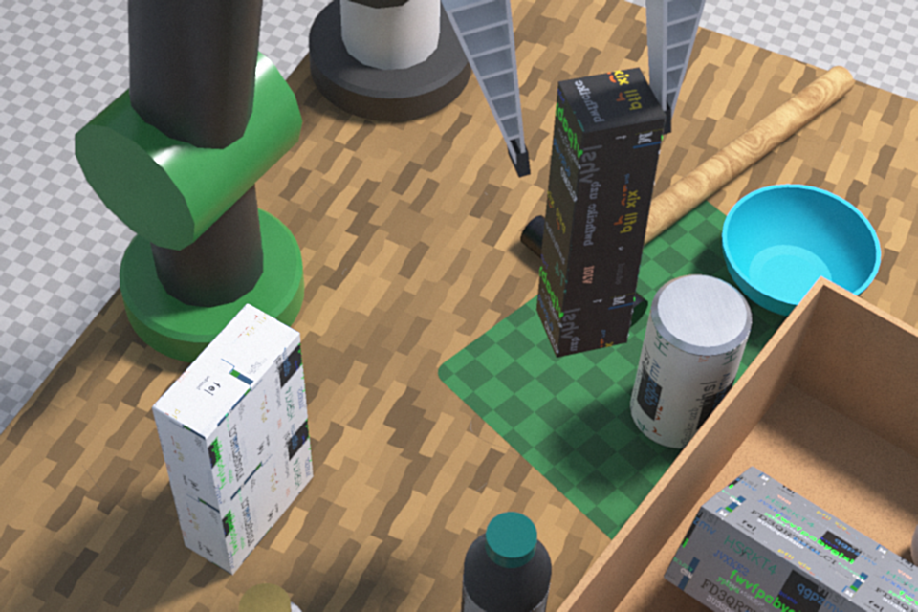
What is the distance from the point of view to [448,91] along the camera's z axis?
49.30 inches

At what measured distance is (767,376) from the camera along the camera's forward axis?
1.017 metres

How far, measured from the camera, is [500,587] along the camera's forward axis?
891 millimetres

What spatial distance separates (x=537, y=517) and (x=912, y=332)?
0.277 m

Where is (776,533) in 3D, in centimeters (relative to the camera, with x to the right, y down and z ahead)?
(19.5, 13.9, 93.2)

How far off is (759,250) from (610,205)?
0.424 m

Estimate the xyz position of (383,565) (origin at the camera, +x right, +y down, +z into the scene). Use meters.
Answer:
(-0.050, 0.173, 1.013)

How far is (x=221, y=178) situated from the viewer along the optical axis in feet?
3.185

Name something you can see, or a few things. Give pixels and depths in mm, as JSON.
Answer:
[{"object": "box", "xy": [236, 437], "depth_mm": 906}, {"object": "bottle", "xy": [507, 568], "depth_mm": 885}]

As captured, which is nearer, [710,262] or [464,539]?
[464,539]

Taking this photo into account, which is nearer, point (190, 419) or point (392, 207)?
point (190, 419)

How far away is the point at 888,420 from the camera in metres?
1.063

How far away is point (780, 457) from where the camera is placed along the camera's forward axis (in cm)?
106.9

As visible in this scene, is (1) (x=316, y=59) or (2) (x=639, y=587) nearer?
(2) (x=639, y=587)

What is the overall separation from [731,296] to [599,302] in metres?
0.189

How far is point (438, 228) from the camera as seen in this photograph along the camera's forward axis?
1190 mm

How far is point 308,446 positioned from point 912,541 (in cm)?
40.4

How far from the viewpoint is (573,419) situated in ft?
3.564
